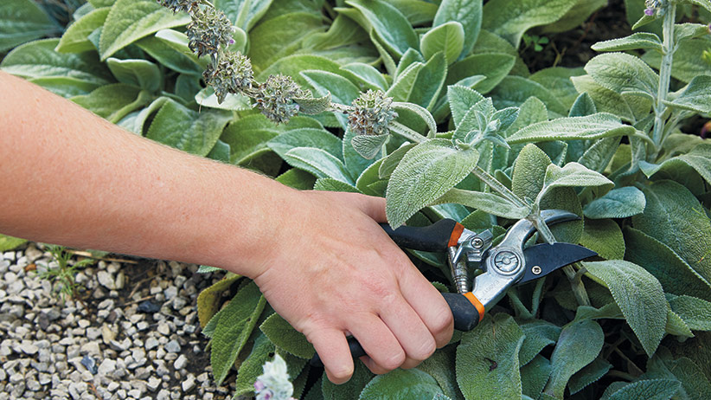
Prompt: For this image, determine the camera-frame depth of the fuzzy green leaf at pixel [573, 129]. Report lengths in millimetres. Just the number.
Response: 664

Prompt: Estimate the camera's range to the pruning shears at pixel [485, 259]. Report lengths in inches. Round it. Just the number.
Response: 26

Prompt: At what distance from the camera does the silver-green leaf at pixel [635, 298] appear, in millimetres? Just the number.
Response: 622

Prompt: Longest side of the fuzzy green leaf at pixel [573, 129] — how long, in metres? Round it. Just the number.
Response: 0.09

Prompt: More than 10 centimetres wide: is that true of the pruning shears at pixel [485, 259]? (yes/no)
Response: No

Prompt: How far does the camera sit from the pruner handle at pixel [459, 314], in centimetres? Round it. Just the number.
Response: 62

